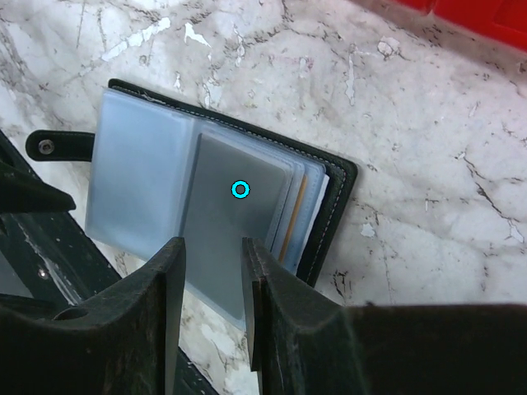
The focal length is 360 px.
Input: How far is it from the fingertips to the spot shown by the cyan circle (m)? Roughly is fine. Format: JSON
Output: {"answer_m": 0.03}
